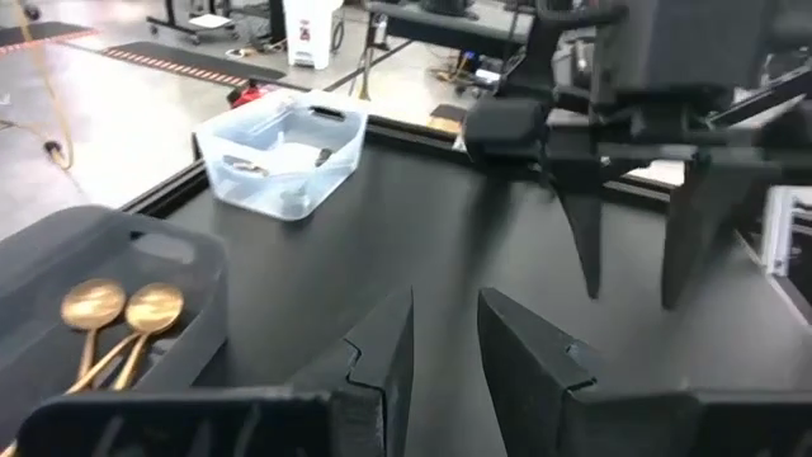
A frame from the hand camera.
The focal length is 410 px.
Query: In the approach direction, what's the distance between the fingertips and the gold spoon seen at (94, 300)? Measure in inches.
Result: 6.8 in
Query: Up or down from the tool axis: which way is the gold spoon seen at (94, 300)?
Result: down
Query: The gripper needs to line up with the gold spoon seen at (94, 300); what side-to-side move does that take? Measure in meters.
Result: 0.248 m to the left
